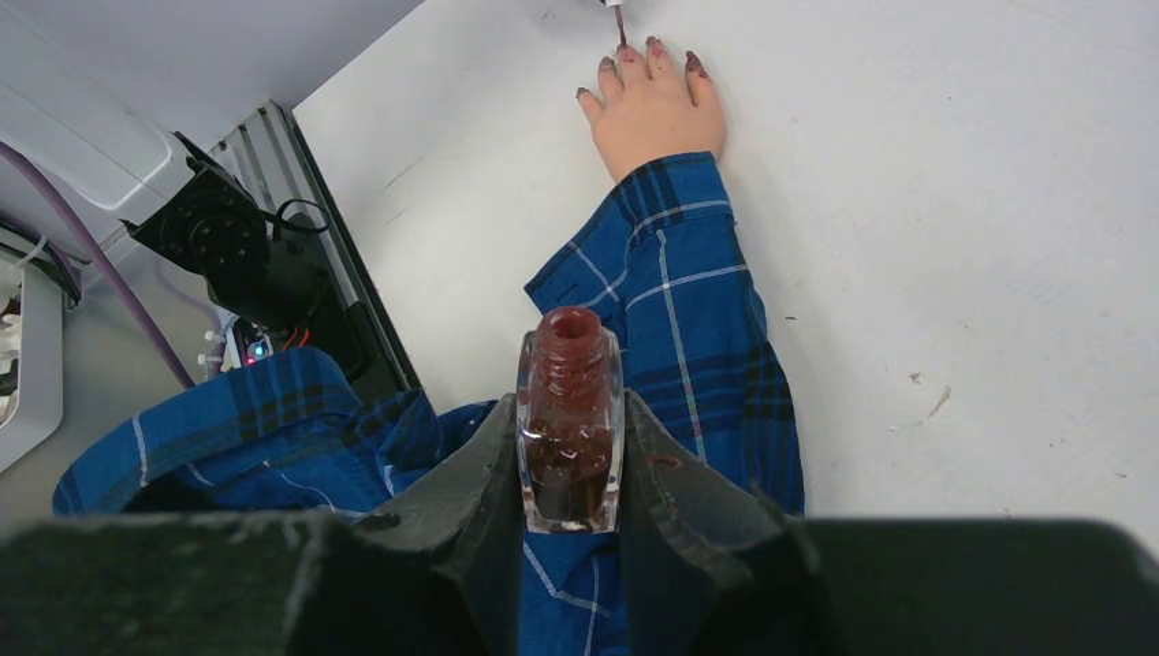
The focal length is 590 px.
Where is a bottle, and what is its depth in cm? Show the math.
Location: (569, 395)
Opposite edges: (570, 308), (570, 532)
Apparent size = 532 - 308 = 224 px
Actual size ~ 4.6 cm
Distance = focal length * actual size / apparent size = 590 * 4.6 / 224 = 12.1 cm
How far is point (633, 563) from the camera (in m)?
0.103
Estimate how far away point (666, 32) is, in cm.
46.0
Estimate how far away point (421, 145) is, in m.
0.517
